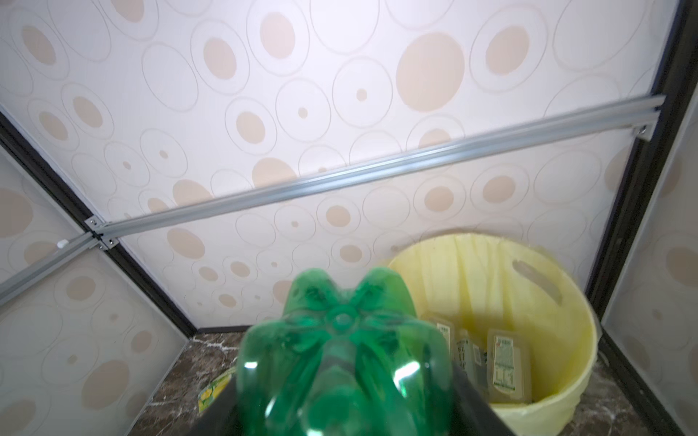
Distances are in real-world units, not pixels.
[request] How far is the spot at pixel [504, 162] from the spot at pixel [543, 366]? Answer in a sentence.
[reply] As the crow flies, the spot at pixel [504, 162] to the spot at pixel [543, 366] is 32.6 centimetres.
[request] The spot at pixel [627, 363] and the spot at pixel [281, 92]: distance? Answer in a sentence.
[reply] The straight-line distance between the spot at pixel [627, 363] and the spot at pixel [281, 92] is 85.2 centimetres.
[request] Of the spot at pixel [76, 14] and the spot at pixel [627, 363], which one is farther from the camera? Answer in a sentence.
[reply] Comparing the spot at pixel [76, 14] and the spot at pixel [627, 363], the more distant object is the spot at pixel [627, 363].
[request] Need the farther of the spot at pixel [281, 92] and the spot at pixel [300, 184] from the camera. Answer in a sentence.
[reply] Of the pair the spot at pixel [281, 92] and the spot at pixel [300, 184], the one farther out is the spot at pixel [300, 184].
[request] The spot at pixel [76, 14] to the spot at pixel [342, 188], how far? Answer in a sentence.
[reply] A string stretched from the spot at pixel [76, 14] to the spot at pixel [342, 188] would measure 53.5 centimetres.
[request] Report the depth value at the spot at pixel [543, 366]. Answer in a sentence.
[reply] Along the camera's viewing axis, the spot at pixel [543, 366] is 39.2 centimetres out.
[request] Range to the spot at pixel [342, 188]? Answer in a sentence.
[reply] The spot at pixel [342, 188] sits 52.7 centimetres from the camera.
